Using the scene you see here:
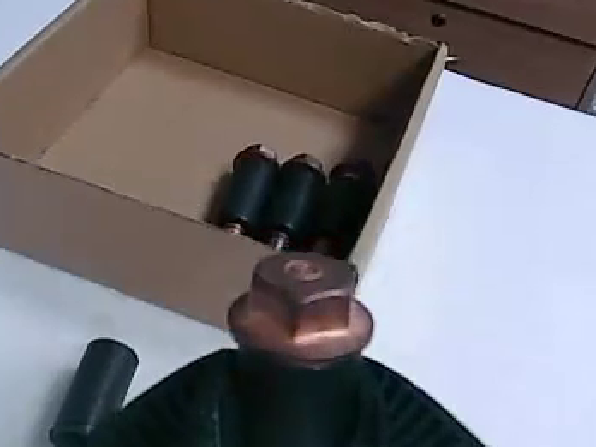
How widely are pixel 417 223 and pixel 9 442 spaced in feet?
0.585

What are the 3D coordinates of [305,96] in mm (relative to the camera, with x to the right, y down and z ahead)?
(4, -60, 369)

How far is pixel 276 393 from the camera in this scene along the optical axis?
118 mm

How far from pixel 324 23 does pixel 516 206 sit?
0.117 meters

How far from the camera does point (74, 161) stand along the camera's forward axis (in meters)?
0.321

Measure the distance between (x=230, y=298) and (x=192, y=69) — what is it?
15.3cm

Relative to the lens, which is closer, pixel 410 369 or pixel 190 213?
pixel 410 369

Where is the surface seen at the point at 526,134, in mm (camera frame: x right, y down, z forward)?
(111, -43, 380)

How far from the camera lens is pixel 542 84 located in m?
1.043

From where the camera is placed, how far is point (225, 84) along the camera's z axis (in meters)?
0.370

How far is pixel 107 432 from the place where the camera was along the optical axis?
0.109 metres

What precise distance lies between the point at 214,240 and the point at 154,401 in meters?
0.131

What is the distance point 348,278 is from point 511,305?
0.199 metres

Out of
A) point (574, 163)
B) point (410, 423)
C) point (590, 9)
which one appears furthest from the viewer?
point (590, 9)

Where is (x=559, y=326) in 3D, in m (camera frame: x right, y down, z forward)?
(0.100, 0.040, 0.297)

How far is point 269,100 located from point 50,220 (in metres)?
0.136

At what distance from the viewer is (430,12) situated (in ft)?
3.403

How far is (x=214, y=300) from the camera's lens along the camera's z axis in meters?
0.265

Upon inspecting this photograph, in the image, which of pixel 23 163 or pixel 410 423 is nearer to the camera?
pixel 410 423

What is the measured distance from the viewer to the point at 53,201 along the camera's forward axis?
259 mm

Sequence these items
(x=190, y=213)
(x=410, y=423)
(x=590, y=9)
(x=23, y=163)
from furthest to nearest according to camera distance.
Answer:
(x=590, y=9)
(x=190, y=213)
(x=23, y=163)
(x=410, y=423)

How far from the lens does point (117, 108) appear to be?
1.140 feet
